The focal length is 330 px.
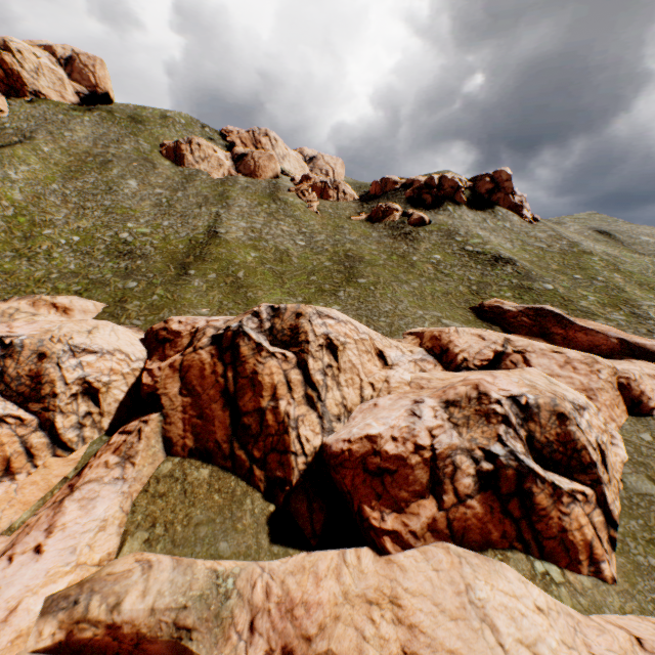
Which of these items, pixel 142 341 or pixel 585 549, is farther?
pixel 142 341

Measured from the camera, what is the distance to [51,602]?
1248 cm

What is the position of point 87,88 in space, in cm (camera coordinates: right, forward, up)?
(-5624, 7675, 5600)

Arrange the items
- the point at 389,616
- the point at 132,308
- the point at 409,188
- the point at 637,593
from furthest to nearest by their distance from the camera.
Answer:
the point at 409,188 > the point at 132,308 > the point at 637,593 > the point at 389,616

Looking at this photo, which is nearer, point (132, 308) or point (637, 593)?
point (637, 593)

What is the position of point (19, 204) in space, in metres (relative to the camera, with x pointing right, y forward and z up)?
(-41.76, 44.47, 16.75)

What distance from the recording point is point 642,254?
2313 inches

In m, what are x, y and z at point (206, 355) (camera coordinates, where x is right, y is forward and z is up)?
(-8.26, 22.31, -1.92)

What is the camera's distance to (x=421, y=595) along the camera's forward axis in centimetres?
1309

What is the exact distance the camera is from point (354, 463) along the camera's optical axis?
16.7 m

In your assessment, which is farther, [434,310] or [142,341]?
[434,310]

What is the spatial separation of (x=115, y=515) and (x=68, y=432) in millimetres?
6673

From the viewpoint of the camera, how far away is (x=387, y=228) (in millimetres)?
57125

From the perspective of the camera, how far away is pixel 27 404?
1936cm

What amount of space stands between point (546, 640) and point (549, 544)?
14.1ft

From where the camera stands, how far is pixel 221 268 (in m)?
40.8

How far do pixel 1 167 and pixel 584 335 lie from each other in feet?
253

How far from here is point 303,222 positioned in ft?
188

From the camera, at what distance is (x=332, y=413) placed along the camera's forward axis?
21109 mm

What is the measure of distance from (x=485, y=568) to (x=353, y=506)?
244 inches

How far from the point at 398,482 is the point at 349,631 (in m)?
6.19

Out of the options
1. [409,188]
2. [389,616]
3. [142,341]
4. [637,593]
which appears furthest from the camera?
[409,188]

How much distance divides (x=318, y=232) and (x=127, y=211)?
30.0m
